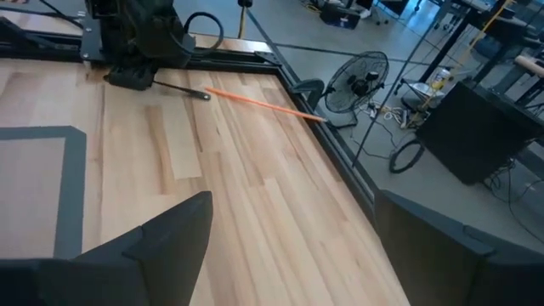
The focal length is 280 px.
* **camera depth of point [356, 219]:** 452 millimeters
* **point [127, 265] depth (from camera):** 53 millimeters
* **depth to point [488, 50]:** 2664 millimeters
